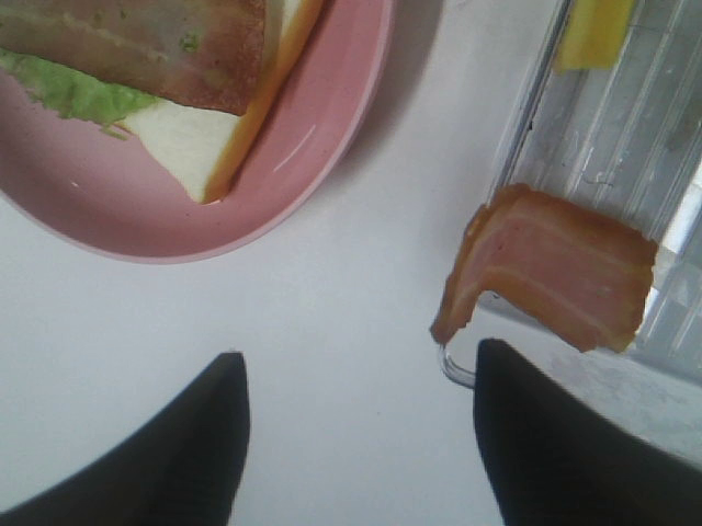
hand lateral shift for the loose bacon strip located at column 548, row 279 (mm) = right by 71
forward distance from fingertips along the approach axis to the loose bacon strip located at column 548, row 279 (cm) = 7
